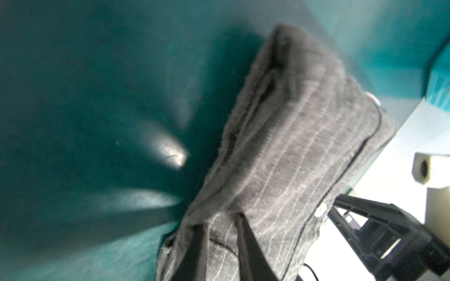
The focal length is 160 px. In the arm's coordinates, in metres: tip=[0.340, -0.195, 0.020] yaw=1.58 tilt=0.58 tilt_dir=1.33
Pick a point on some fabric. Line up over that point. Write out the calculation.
Fabric: at (305, 130)
Where the gripper would land: (221, 228)
Offset right in the picture ≈ 0.036 m
Offset up in the picture ≈ 0.059 m
Picture right, in the arm's axes = (cos(yaw), sin(yaw)) = (cos(1.58), sin(1.58)) = (-0.009, 1.000)
Picture up, in the arm's axes = (-sin(yaw), cos(yaw)) = (-1.000, -0.009)
Move = offset right · picture right + offset up · picture up = 0.036 · (-0.009, 1.000) + 0.059 · (-1.000, -0.009) = (-0.059, 0.035) m
Target = tip + move = (0.340, -0.195) + (-0.059, 0.035) = (0.281, -0.160) m
Distance to move = √((-0.059)² + 0.035²) = 0.069 m
Already lined up (within 0.02 m)? 0.069 ≥ 0.02, so no
